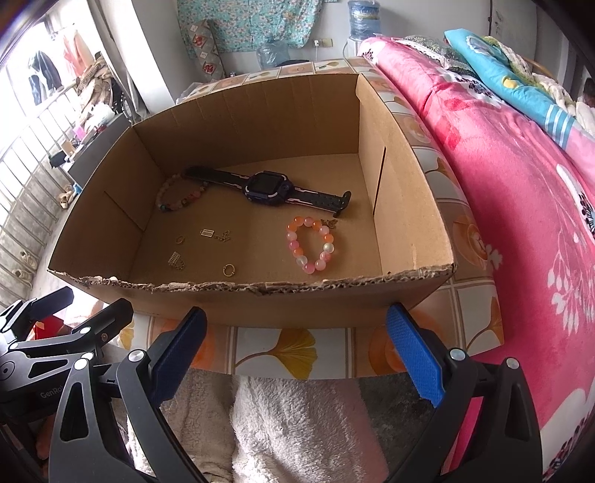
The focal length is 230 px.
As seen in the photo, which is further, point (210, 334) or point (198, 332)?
point (210, 334)

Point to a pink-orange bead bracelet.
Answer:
(310,243)

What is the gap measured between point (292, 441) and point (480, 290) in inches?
9.10

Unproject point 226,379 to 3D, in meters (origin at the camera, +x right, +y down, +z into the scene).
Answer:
(-0.083, 0.160, 0.230)

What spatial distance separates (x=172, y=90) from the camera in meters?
1.334

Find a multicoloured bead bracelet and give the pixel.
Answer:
(175,205)

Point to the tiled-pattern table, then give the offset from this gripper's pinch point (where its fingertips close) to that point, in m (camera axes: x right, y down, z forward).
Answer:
(297, 345), offset (0.001, 0.045, 0.045)

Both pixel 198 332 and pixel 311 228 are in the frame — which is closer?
pixel 198 332

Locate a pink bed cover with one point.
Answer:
(521, 222)

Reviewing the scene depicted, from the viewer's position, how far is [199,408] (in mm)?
209

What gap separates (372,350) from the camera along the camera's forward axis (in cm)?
16.2

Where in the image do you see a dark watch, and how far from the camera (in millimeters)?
(266,185), 257 millimeters

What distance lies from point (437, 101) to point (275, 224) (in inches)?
15.26

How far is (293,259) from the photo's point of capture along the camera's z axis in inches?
8.85

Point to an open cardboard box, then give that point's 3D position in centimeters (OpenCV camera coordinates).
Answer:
(405, 200), at (6.7, -2.8, 12.7)

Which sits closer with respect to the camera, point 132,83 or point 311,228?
point 311,228

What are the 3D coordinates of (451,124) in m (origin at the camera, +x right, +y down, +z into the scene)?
(0.263, -0.205, 0.277)

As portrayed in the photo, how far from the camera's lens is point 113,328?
0.111 meters

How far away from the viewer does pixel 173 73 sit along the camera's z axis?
4.198ft

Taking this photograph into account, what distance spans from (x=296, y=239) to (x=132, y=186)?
245 mm

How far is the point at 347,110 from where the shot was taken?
8.73 inches

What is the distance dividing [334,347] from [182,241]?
0.215m

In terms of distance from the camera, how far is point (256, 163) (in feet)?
0.987
